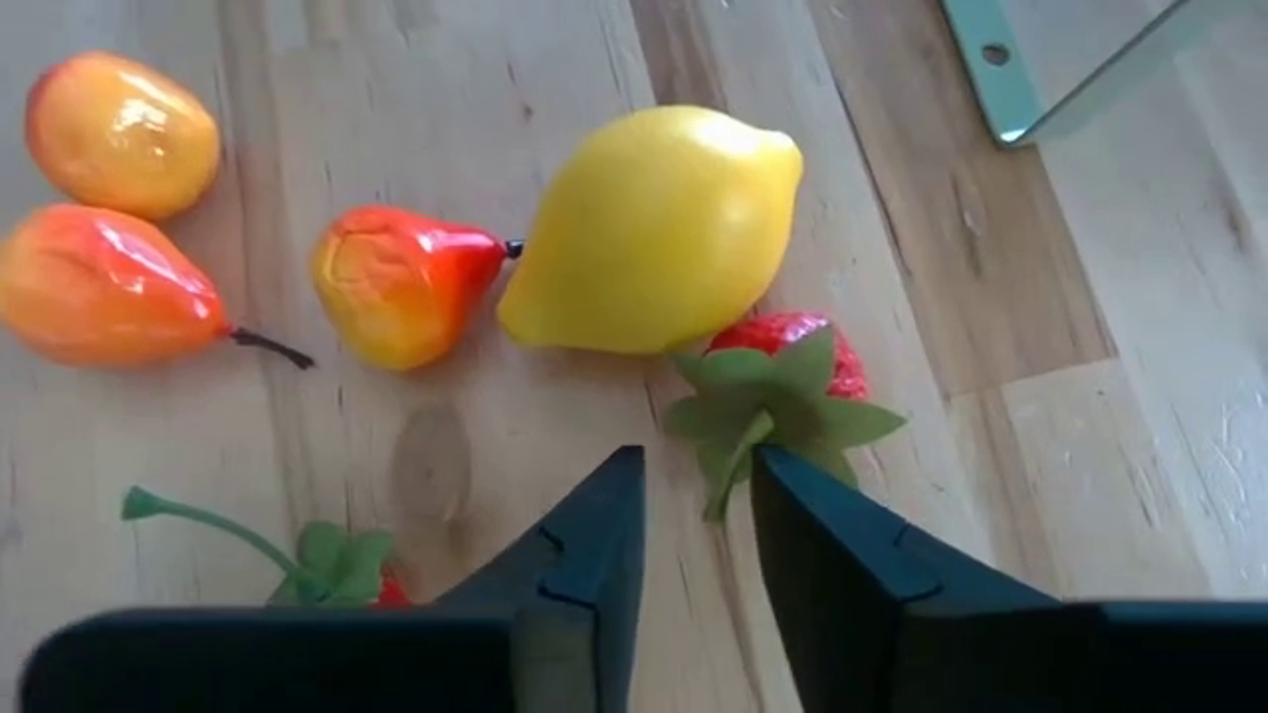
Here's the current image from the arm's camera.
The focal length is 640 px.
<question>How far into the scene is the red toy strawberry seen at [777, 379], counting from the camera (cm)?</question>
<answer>Depth: 10.8 centimetres.</answer>
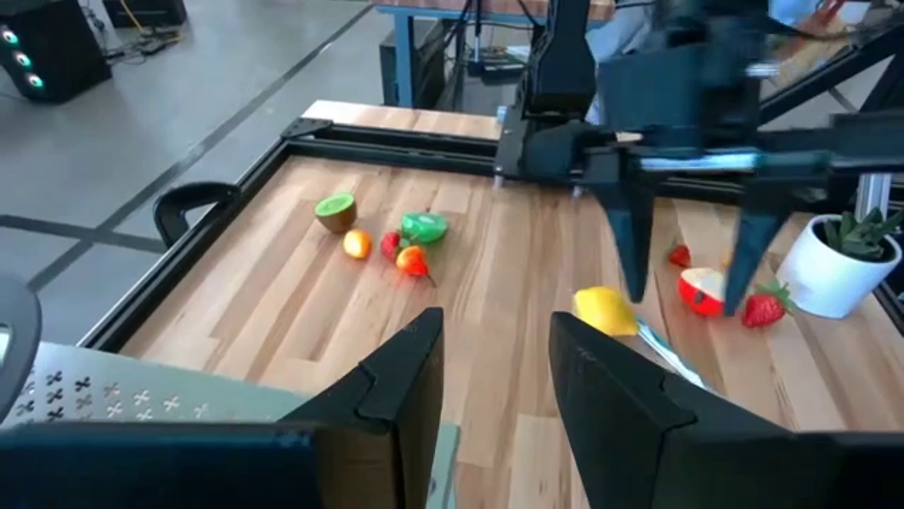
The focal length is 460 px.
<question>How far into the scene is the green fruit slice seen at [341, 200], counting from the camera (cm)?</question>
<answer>Depth: 53.7 centimetres.</answer>
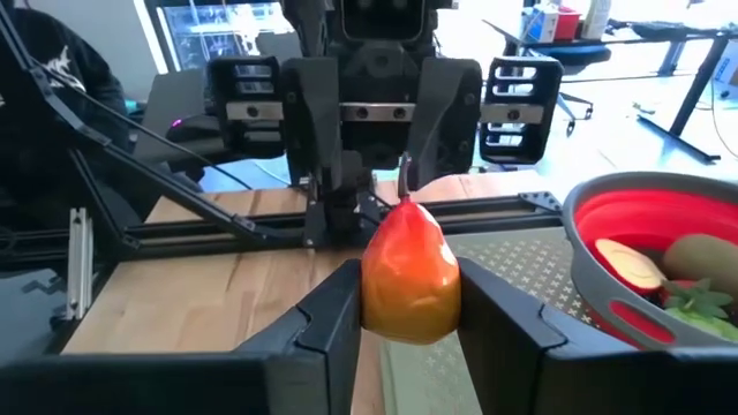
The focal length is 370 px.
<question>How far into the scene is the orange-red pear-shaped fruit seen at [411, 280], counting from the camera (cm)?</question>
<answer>Depth: 8.8 centimetres.</answer>
